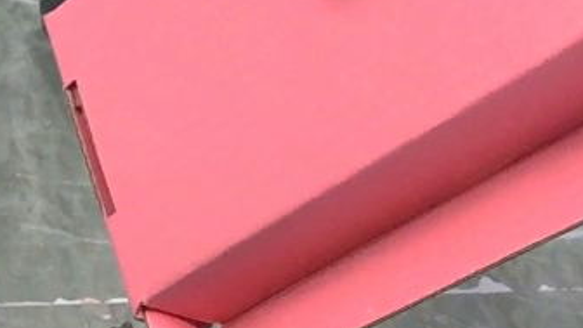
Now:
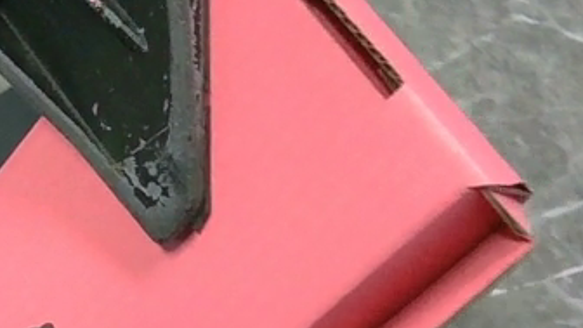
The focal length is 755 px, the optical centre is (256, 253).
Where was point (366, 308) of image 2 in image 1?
out of view
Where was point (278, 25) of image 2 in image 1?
out of view
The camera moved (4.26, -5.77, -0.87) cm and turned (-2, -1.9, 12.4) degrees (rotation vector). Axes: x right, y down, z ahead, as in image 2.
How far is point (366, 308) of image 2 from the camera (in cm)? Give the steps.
Same point in image 1: out of view, so can't triangulate
Estimated depth ≈ 13.4 cm
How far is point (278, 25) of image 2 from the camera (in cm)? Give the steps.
Same point in image 1: out of view, so can't triangulate
Estimated depth ≈ 13.6 cm
